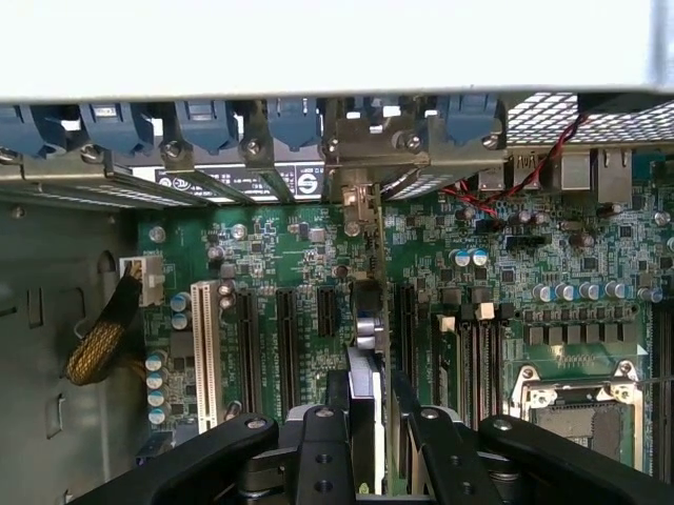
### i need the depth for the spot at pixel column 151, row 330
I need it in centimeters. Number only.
21.4

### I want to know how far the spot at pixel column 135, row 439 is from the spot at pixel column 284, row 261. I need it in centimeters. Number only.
11.9

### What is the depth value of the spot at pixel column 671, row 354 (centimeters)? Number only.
22.7

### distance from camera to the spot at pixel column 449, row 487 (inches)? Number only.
2.8

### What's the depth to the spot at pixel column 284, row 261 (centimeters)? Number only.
21.6

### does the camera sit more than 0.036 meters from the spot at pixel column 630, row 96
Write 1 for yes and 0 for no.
1

